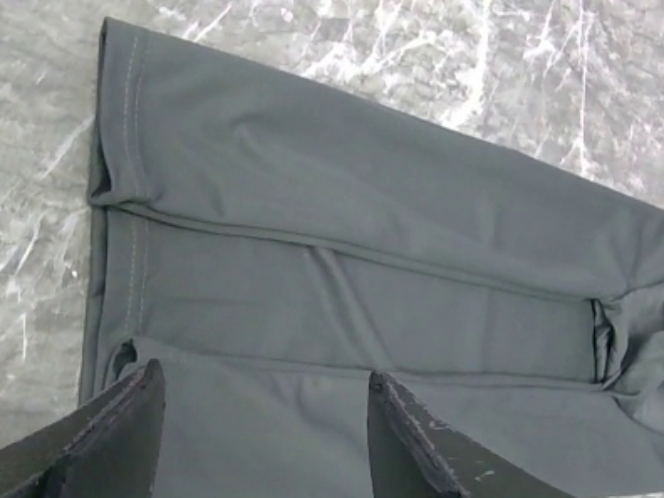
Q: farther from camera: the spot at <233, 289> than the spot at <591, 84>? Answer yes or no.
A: no
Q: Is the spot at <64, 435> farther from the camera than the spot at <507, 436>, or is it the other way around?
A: the spot at <507, 436>
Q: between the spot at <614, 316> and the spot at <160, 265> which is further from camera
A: the spot at <614, 316>
